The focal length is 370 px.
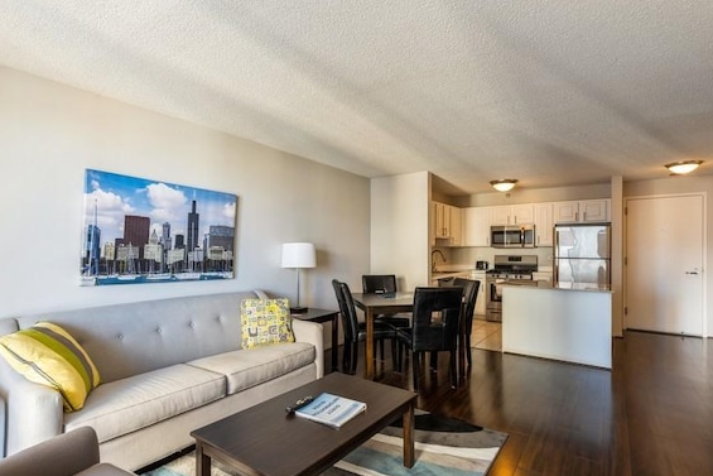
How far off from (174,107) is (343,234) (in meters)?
2.64

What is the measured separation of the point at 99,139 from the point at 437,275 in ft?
16.4

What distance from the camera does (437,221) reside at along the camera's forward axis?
5942 mm

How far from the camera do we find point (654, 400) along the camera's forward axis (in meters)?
3.01

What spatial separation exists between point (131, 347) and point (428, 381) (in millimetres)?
2499

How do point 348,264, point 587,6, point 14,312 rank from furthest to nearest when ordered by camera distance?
point 348,264 > point 14,312 > point 587,6

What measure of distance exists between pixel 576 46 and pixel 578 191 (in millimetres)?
4909

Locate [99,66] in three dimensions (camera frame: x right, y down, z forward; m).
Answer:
(-1.57, -1.04, 2.28)

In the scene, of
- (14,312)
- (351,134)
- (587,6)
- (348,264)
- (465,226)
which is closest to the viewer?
(587,6)

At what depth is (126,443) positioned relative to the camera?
1912mm

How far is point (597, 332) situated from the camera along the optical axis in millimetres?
3914

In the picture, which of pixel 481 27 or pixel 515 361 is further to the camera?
pixel 515 361

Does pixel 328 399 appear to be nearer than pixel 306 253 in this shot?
Yes

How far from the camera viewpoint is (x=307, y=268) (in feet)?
13.8

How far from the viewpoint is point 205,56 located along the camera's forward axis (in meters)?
2.15

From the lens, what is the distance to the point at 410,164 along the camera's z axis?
472cm

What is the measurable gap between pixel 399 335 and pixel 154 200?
8.15 ft

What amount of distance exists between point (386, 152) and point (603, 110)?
6.58ft

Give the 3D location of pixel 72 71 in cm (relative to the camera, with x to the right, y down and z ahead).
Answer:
(-179, -105, 235)

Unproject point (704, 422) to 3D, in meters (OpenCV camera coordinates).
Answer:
(2.51, 1.33, 2.62)

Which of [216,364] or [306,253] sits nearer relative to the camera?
[216,364]

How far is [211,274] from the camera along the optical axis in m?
3.35

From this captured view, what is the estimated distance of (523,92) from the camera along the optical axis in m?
2.61
